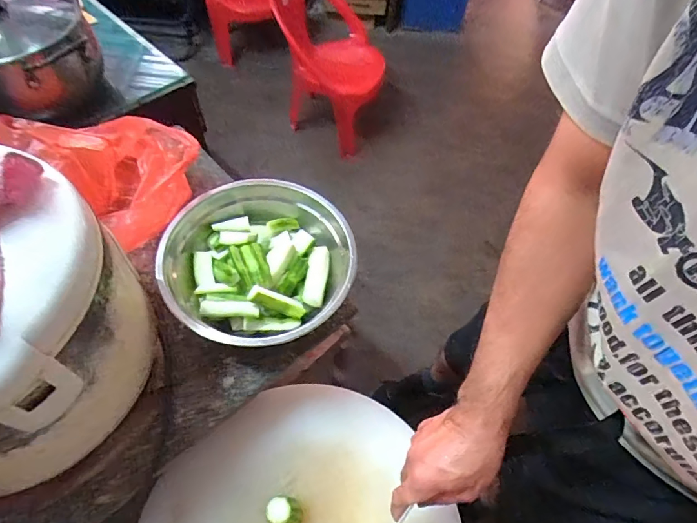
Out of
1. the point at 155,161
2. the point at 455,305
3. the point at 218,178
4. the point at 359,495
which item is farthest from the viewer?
the point at 455,305

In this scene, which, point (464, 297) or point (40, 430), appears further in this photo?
point (464, 297)

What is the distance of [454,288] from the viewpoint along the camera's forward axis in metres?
1.564

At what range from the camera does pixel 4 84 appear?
0.620 m

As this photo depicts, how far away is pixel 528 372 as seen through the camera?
39.3cm

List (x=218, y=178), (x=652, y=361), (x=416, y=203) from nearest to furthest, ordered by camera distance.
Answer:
(x=652, y=361)
(x=218, y=178)
(x=416, y=203)

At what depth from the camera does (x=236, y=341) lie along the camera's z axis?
45.1cm

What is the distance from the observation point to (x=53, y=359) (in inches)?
12.19

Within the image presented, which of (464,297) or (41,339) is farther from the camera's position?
(464,297)

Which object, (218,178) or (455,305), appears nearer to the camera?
(218,178)

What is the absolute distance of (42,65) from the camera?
586 mm

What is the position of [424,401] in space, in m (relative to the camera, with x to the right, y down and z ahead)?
(0.217, 0.397, 1.214)

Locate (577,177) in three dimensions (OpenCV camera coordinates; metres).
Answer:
(0.188, -0.068, 0.350)

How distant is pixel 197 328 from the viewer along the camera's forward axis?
1.502ft

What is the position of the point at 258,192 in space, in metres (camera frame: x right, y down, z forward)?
(-0.124, -0.095, 0.588)

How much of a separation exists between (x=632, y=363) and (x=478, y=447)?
0.520 ft

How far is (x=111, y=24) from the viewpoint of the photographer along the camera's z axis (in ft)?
2.782

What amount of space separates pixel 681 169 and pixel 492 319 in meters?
0.206

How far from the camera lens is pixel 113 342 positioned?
384 mm

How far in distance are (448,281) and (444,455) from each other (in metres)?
1.258

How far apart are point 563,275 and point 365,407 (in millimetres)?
326

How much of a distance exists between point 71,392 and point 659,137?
44.9 centimetres

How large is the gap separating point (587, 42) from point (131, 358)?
470 mm
